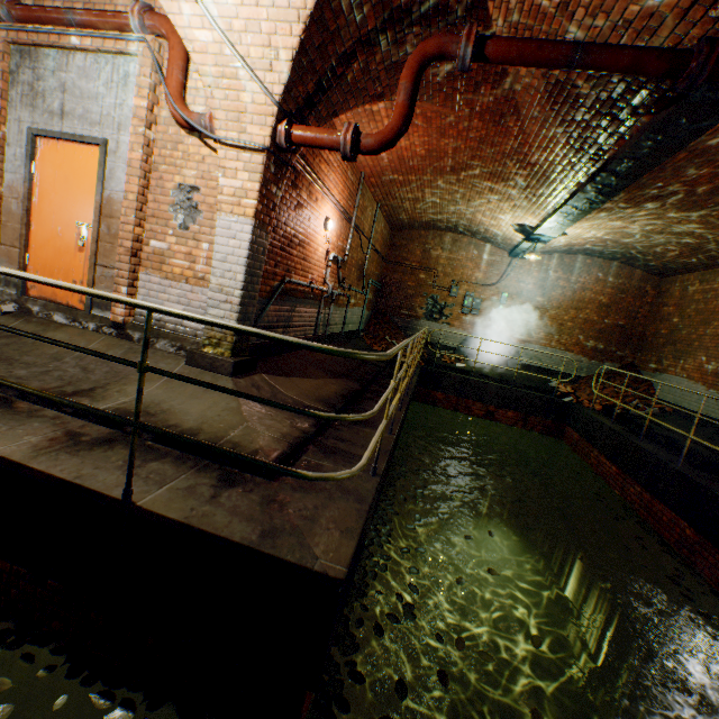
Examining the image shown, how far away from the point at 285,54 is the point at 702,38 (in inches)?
144

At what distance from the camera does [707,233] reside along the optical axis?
812cm

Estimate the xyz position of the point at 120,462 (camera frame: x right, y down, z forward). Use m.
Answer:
(-1.86, 0.80, 2.80)

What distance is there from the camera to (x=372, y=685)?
20.1 feet

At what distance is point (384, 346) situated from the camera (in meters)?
12.4

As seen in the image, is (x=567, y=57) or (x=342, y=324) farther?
(x=342, y=324)

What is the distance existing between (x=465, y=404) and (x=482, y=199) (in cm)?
608

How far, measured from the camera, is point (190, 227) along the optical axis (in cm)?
450

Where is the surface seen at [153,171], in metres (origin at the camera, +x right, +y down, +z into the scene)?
(-2.59, -2.37, 4.52)

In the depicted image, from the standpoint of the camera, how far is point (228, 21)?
135 inches

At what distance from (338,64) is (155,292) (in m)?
3.47

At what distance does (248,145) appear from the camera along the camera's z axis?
393cm

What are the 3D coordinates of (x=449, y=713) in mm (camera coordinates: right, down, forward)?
(1590, 6231, 6320)

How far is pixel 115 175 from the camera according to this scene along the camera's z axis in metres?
4.55

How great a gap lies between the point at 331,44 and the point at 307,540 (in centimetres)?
455

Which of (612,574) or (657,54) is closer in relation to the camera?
(657,54)

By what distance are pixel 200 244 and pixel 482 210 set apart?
8.02 meters

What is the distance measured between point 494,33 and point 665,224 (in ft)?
22.8

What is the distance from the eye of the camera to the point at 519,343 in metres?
13.2

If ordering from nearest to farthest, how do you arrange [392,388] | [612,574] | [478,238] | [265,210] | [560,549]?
1. [392,388]
2. [265,210]
3. [612,574]
4. [560,549]
5. [478,238]

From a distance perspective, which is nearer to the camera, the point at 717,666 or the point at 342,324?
the point at 717,666

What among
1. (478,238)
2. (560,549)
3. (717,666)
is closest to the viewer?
(717,666)

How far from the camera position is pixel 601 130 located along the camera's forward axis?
4.86m
